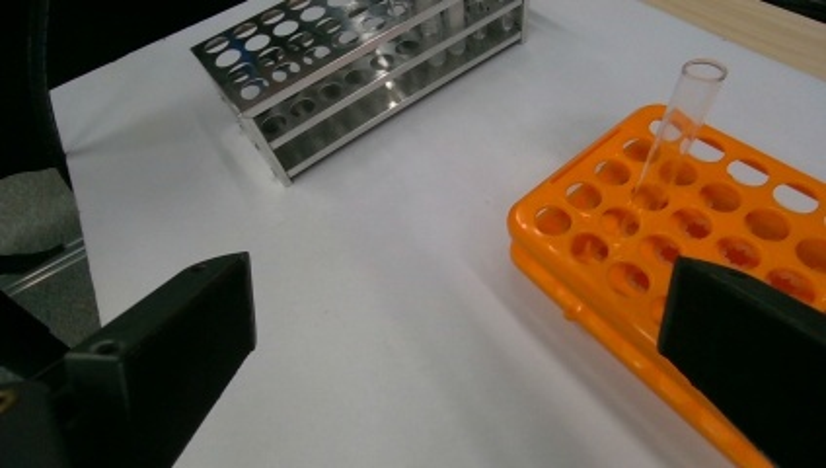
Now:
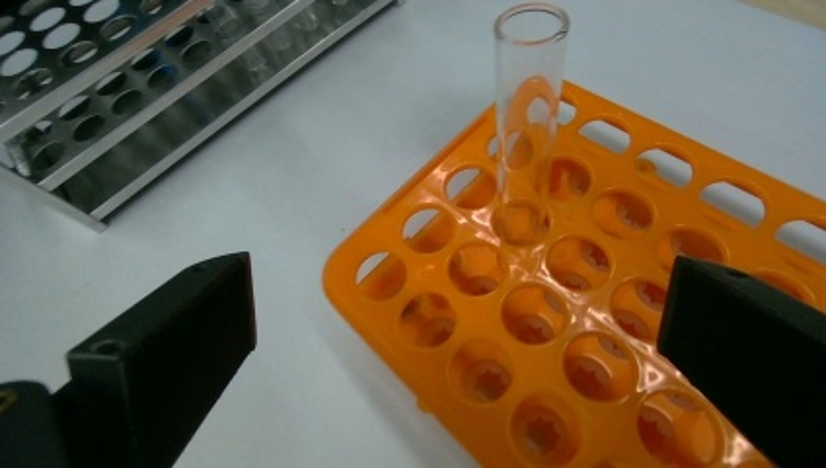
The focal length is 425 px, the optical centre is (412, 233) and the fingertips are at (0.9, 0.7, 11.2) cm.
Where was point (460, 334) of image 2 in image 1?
[612, 257]
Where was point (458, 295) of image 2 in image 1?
[609, 235]
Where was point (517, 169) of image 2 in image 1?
[651, 163]
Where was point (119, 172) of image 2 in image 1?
[308, 145]
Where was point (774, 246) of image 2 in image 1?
[822, 226]
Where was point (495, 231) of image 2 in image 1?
[632, 201]
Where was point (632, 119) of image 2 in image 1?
[725, 140]
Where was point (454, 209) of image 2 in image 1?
[602, 185]
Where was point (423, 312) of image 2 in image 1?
[579, 246]
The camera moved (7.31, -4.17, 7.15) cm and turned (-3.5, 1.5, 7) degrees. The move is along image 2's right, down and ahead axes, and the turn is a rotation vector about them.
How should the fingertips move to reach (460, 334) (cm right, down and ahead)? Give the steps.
Same point in image 1: (612, 257)
Lens distortion: small
Corrected for the turn = (612, 257) rotated by (3.5, -1.5, -7) degrees = (598, 207)
Shift in x = 598 − 460 = 138 px
Pixels from centre = 598 − 412 = 186 px
Depth = (focal length × move right − pixels from centre × move ahead) / shift = (425 × 7.31 − 186 × 7.15) / 138 = (3106.75 − 1329.9) / 138 = 1776.85 / 138 = 12.9 cm
Right of the camera = (x − centre x) × depth / focal length = (460 − 412) × 12.9 / 425 = 1.5 cm
Down from the camera = (y − centre y) × depth / focal length = (334 − 233) × 12.9 / 425 = 3.1 cm
From the fingertips = (right, down, depth) − fingertips = (1.5, 3.1, 12.9) − (0.9, 0.7, 11.2) = (0.6, 2.4, 1.7) cm
Between the fingers? no
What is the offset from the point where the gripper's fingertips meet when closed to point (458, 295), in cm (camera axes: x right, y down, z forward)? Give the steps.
Same point in image 1: (609, 235)
Lens distortion: small
Corrected for the turn = (609, 235) rotated by (3.5, -1.5, -7) degrees = (593, 186)
Shift in x = 593 − 458 = 135 px
Pixels from centre = 593 − 412 = 181 px
Depth = (focal length × move right − pixels from centre × move ahead) / shift = (425 × 7.31 − 181 × 7.15) / 135 = (3106.75 − 1294.15) / 135 = 1812.6 / 135 = 13.4 cm
Right of the camera = (x − centre x) × depth / focal length = (458 − 412) × 13.4 / 425 = 1.5 cm
Down from the camera = (y − centre y) × depth / focal length = (295 − 233) × 13.4 / 425 = 2.0 cm
From the fingertips = (right, down, depth) − fingertips = (1.5, 2.0, 13.4) − (0.9, 0.7, 11.2) = (0.6, 1.3, 2.2) cm
Between the fingers? no
